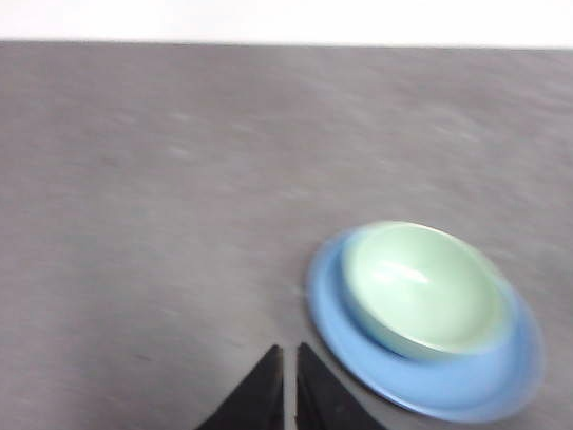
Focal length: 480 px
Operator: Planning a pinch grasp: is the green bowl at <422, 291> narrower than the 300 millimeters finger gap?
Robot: Yep.
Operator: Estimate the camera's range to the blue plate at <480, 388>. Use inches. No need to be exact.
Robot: Around 16 inches.
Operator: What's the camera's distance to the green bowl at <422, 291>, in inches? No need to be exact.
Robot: Around 18 inches.
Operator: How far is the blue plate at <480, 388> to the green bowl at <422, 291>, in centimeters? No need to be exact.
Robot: Around 10 centimeters.
